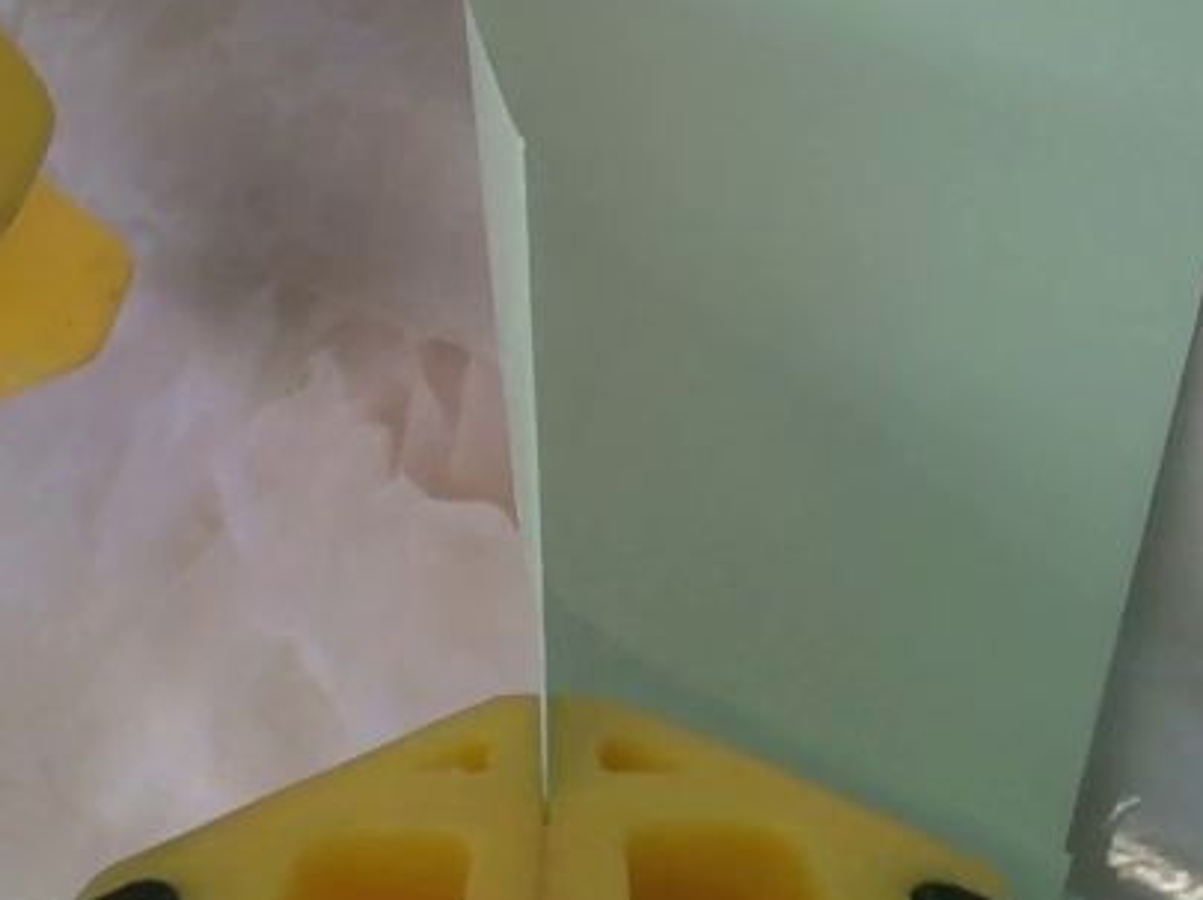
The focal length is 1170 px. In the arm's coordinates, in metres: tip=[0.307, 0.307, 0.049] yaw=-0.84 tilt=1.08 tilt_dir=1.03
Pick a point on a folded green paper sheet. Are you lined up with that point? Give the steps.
Folded green paper sheet: pixel (871, 334)
Where the gripper would land, going straight down: (729, 820)
Offset right in the picture ≈ 0.024 m
Offset up in the picture ≈ 0.049 m
Picture right, in the arm's axes = (cos(yaw), sin(yaw)) = (cos(-0.84), sin(-0.84)) = (0.667, -0.745)
Picture up, in the arm's axes = (-sin(yaw), cos(yaw)) = (0.745, 0.667)
Move = offset right * picture right + offset up * picture up = 0.024 * (0.667, -0.745) + 0.049 * (0.745, 0.667) = (0.053, 0.015) m
Target = tip + move = (0.307, 0.307) + (0.053, 0.015) = (0.360, 0.322) m
Distance to move = sqrt(0.053^2 + 0.015^2) = 0.055 m
Lined up (within 0.02 m)? 0.055 >= 0.02, so no
